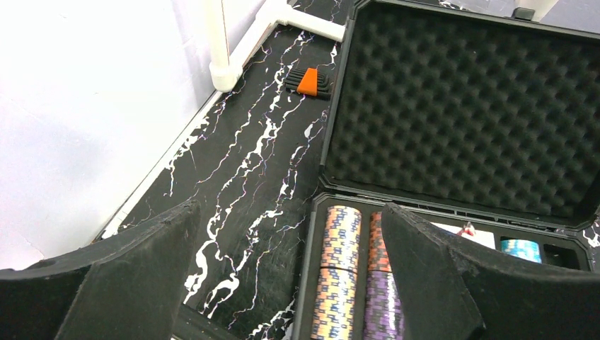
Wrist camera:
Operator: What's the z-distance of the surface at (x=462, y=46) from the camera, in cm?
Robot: 31.2cm
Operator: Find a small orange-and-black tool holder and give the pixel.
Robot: (x=307, y=81)
